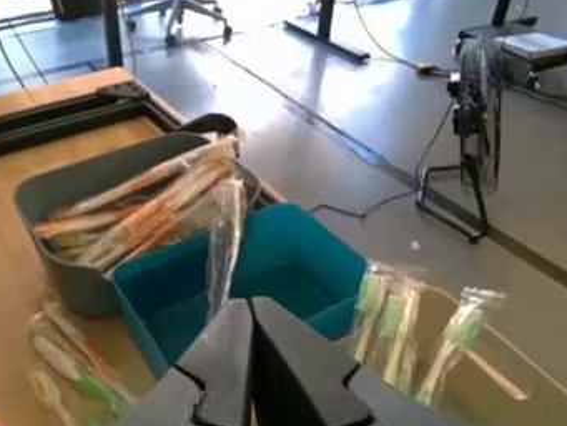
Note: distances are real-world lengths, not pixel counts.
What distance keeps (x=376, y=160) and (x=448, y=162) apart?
0.942 ft

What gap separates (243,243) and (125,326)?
0.127 meters

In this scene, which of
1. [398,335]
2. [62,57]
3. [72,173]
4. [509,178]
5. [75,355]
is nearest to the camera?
[398,335]

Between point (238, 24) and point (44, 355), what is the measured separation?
3385 millimetres

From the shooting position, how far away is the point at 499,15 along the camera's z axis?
10.959 ft

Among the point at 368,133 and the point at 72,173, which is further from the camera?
the point at 368,133

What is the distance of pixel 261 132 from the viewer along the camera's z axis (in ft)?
8.014

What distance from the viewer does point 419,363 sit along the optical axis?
0.360m

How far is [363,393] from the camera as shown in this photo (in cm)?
6.8

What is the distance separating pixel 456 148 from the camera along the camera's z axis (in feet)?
7.970

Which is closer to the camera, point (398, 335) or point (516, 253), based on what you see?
point (398, 335)

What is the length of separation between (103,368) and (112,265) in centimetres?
9.8

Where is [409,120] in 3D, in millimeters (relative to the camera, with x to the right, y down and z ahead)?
(575, -428, 2621)

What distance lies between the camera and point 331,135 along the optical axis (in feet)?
8.104

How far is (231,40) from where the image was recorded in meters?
3.310

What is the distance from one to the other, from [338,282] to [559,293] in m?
1.553

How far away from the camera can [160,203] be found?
493 mm

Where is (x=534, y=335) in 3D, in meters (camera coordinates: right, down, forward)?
(0.710, 0.351, 1.647)

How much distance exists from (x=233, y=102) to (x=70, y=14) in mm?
1460

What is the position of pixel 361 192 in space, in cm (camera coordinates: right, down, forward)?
(29.1, -7.9, 212.9)

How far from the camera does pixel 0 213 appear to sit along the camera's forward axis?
1.805 feet

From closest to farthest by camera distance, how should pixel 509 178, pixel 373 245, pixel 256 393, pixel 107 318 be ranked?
1. pixel 256 393
2. pixel 107 318
3. pixel 373 245
4. pixel 509 178
